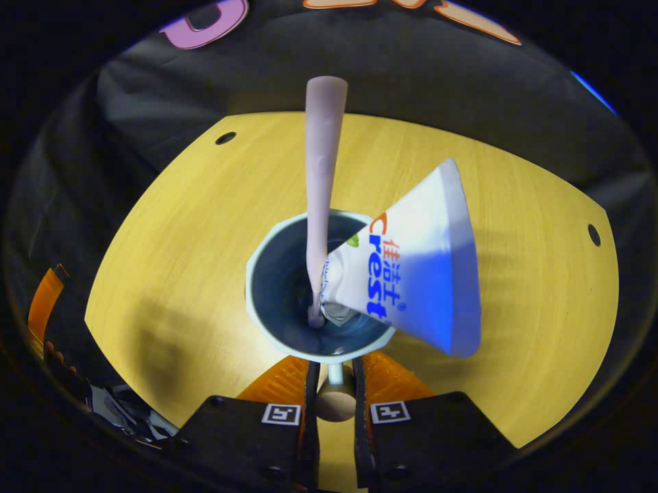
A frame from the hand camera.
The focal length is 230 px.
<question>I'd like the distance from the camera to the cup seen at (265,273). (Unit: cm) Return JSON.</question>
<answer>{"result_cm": 11.3}</answer>
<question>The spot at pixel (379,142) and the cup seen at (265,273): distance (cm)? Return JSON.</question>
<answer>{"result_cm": 31.9}</answer>
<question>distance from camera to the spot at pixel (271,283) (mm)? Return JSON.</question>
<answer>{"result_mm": 120}</answer>
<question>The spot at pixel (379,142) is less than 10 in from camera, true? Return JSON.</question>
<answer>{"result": false}</answer>
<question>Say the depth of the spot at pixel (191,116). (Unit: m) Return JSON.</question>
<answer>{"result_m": 0.457}</answer>
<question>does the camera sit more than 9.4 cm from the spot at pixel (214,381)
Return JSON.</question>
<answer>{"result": true}</answer>
